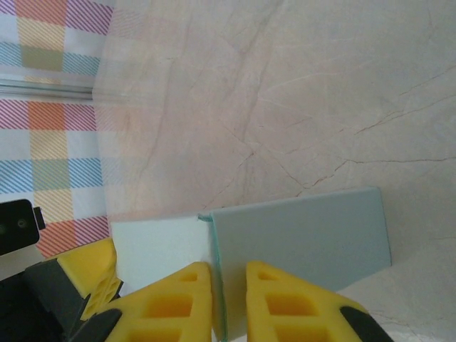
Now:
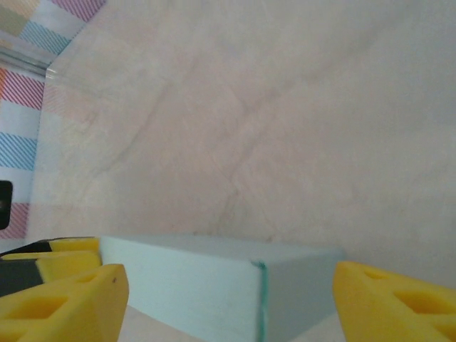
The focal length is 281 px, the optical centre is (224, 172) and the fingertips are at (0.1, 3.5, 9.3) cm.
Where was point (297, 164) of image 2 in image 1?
[306, 97]
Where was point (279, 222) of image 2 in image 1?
[302, 175]
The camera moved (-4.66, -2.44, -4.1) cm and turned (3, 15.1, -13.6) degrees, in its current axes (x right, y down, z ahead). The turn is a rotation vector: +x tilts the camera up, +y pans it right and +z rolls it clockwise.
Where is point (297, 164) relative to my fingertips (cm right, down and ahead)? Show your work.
In image 1: (306, 97)
Lens distortion: small
Corrected for the turn = (306, 97) rotated by (-3, -15.1, 13.6) degrees = (242, 127)
Parallax in x = 242 − 297 = -55 px
Pixels from centre = 242 − 224 = 18 px
Depth = (focal length × move right − pixels from centre × move ahead) ÷ parallax = (281 × (-4.66) − 18 × (-4.1)) ÷ (-55) = (-1309.46 − (-73.8)) ÷ (-55) = -1235.66 ÷ (-55) = 22.5 cm
Right of the camera = (x − centre x) × depth ÷ focal length = (297 − 224) × 22.5 ÷ 281 = 5.8 cm
Down from the camera = (y − centre y) × depth ÷ focal length = (164 − 172) × 22.5 ÷ 281 = -0.6 cm
From the fingertips = (right, down, depth) − fingertips = (5.8, -0.6, 22.5) − (0.1, 3.5, 9.3) = (5.7, -4.1, 13.2) cm
Between the fingers? no
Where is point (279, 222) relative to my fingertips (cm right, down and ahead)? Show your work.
In image 1: (302, 175)
Lens distortion: small
Corrected for the turn = (302, 175) rotated by (-3, -15.1, 13.6) degrees = (222, 198)
Parallax in x = 222 − 279 = -57 px
Pixels from centre = 222 − 224 = -2 px
Depth = (focal length × move right − pixels from centre × move ahead) ÷ parallax = (281 × (-4.66) − (-2) × (-4.1)) ÷ (-57) = (-1309.46 − 8.2) ÷ (-57) = -1317.66 ÷ (-57) = 23.1 cm
Right of the camera = (x − centre x) × depth ÷ focal length = (279 − 224) × 23.1 ÷ 281 = 4.5 cm
Down from the camera = (y − centre y) × depth ÷ focal length = (222 − 172) × 23.1 ÷ 281 = 4.1 cm
From the fingertips = (right, down, depth) − fingertips = (4.5, 4.1, 23.1) − (0.1, 3.5, 9.3) = (4.4, 0.6, 13.8) cm
Between the fingers? no
